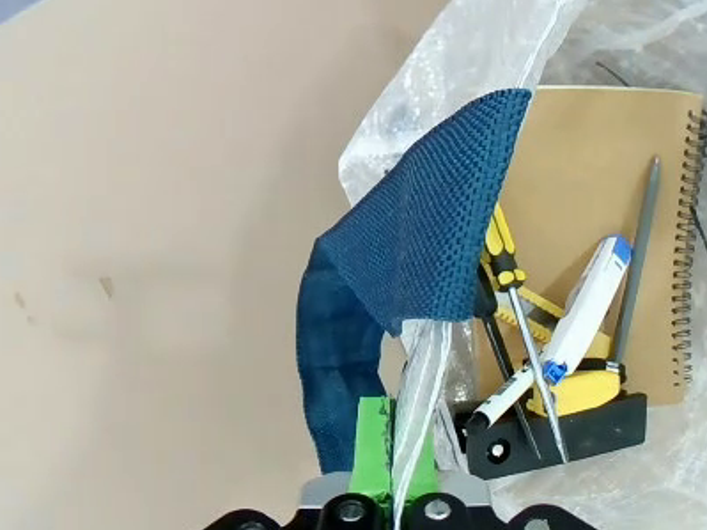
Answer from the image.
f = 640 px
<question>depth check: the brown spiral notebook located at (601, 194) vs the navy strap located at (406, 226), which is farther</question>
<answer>The brown spiral notebook</answer>
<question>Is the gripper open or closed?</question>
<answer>The gripper is closed, pinching the edge of the bag.</answer>
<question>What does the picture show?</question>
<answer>A gripper is at the edge of a clear plastic bag with a woven strap, with a notebook, screwdrivers, a marker and other items lying to the right.</answer>
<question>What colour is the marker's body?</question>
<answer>White, with blue parts</answer>
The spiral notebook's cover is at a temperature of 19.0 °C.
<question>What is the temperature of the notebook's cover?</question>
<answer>19.0 °C</answer>
